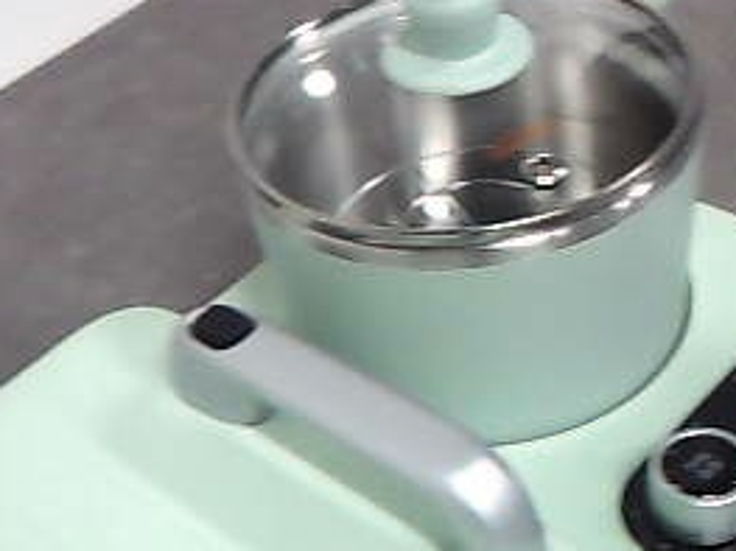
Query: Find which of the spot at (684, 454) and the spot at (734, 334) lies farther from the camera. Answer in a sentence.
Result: In this photo, of the spot at (684, 454) and the spot at (734, 334), the more distant one is the spot at (734, 334).
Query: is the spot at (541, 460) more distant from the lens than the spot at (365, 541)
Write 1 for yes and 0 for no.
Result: 1
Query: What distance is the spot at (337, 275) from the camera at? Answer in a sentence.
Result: The image puts the spot at (337, 275) at a depth of 40.1 cm.
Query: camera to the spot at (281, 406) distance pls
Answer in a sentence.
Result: The z-distance from the camera to the spot at (281, 406) is 37.1 cm.
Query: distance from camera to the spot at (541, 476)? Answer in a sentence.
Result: The camera's distance to the spot at (541, 476) comes out to 41.9 cm.
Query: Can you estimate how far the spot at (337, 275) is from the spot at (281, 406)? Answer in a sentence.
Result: The estimated distance from the spot at (337, 275) to the spot at (281, 406) is 5.1 cm.
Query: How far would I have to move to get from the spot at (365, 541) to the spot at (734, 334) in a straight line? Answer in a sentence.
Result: The vector from the spot at (365, 541) to the spot at (734, 334) has a length of 16.9 cm.
